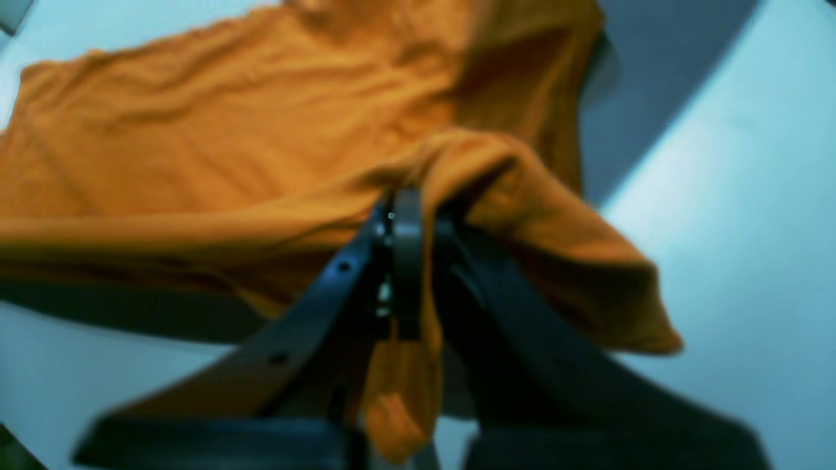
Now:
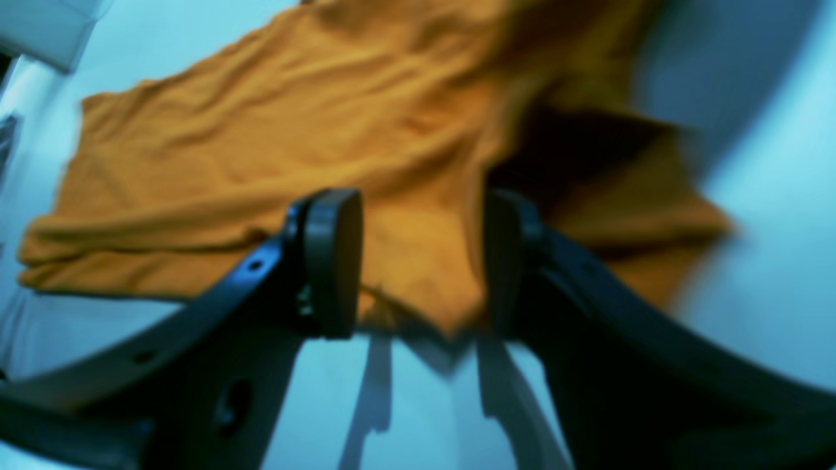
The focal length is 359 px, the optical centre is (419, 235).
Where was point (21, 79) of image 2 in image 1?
out of view
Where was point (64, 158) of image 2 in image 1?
out of view
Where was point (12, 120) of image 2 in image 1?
out of view
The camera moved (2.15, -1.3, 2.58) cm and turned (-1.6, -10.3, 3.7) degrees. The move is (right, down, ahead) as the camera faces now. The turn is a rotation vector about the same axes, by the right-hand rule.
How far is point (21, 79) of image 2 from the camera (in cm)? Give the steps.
In image 1: out of view, so can't triangulate
Depth by eye ~ 64.1 cm
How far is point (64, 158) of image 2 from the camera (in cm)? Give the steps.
In image 1: out of view, so can't triangulate
Depth by eye ~ 44.6 cm
